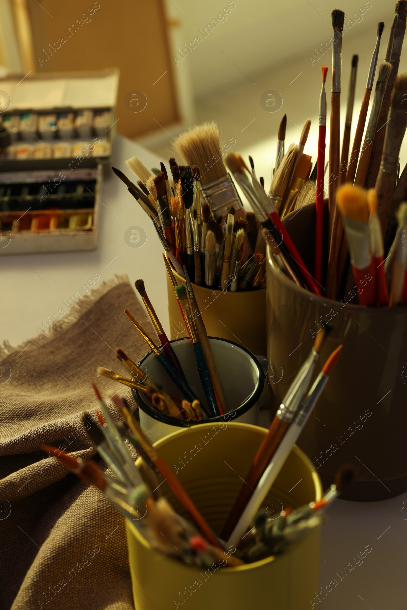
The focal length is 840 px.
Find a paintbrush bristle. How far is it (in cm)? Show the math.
Position in the image: (202, 150)
Opposite edges: (191, 129), (216, 179)
Size in the image = √((216 − 191)² + (179 − 129)²) = 56 px
True size ≈ 4.2 cm
Depth = focal length × true size / size in the image = 840 × 4.2 / 56 = 63.0 cm
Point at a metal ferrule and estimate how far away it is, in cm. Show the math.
Position in the image: (297, 389)
Opposite edges: (283, 419), (315, 351)
Size in the image = √((315 − 283)² + (419 − 351)²) = 75 px
True size ≈ 4.1 cm
Depth = focal length × true size / size in the image = 840 × 4.1 / 75 = 45.9 cm
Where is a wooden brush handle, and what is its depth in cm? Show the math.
Position in the image: (256, 473)
Opposite edges: (222, 539), (281, 419)
Size in the image = √((281 − 222)² + (539 − 419)²) = 134 px
True size ≈ 7.5 cm
Depth = focal length × true size / size in the image = 840 × 7.5 / 134 = 47.0 cm
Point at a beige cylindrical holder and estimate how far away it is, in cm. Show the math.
Position in the image: (224, 315)
Opposite edges: (169, 300), (264, 326)
Size in the image = √((264 − 169)² + (326 − 300)²) = 98 px
True size ≈ 7.4 cm
Depth = focal length × true size / size in the image = 840 × 7.4 / 98 = 63.4 cm
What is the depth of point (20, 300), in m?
0.828
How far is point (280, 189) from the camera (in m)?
0.628
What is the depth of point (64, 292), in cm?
83.7
